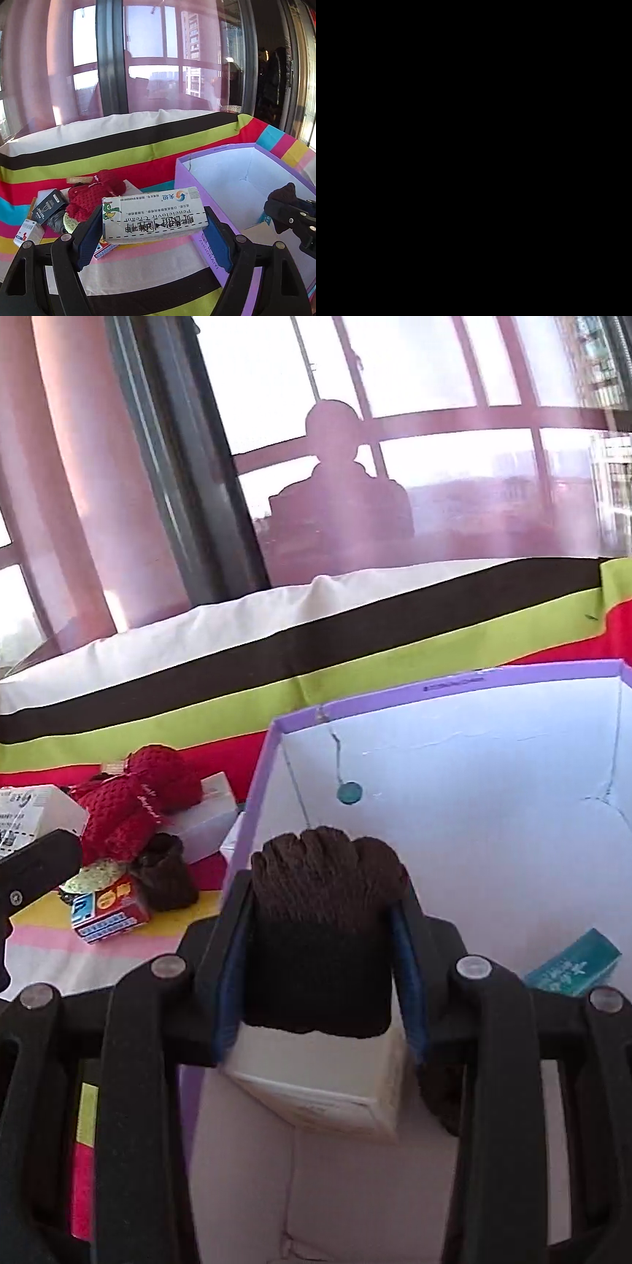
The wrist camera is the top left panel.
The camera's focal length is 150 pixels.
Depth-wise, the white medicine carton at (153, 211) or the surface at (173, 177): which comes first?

Looks like the white medicine carton at (153, 211).

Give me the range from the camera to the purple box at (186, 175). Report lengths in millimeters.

236 mm.

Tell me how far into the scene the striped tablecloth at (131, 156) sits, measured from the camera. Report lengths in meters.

Roughly 0.378 m.

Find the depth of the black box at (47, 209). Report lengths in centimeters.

That's 23.5 cm.

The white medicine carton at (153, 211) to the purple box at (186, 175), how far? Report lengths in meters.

It's about 0.147 m.

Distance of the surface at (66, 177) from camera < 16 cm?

no

